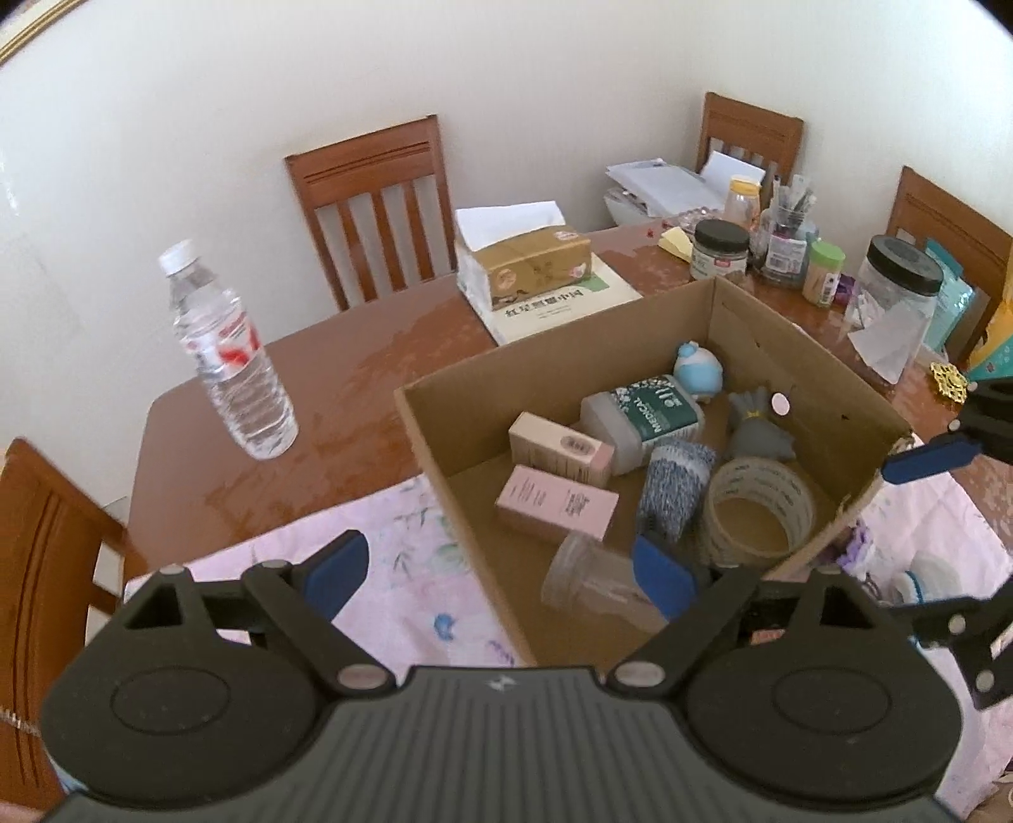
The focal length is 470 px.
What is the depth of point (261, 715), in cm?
4.5
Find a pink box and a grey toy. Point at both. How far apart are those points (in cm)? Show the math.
Pink box: pixel (556, 501), depth ≈ 32.5 cm
Grey toy: pixel (757, 431), depth ≈ 33.0 cm
Gap in the image plane ≈ 16.9 cm
Depth gap = 33.0 - 32.5 = 0.5 cm
Distance = sqrt(gap in the image plane^2 + depth gap^2) = sqrt(16.9^2 + 0.5^2) = 16.9 cm
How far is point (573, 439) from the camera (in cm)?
34.6
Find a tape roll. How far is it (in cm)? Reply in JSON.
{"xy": [760, 513], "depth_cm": 32.3}
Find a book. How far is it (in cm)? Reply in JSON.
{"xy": [557, 309], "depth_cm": 50.4}
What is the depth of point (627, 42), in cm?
100.1
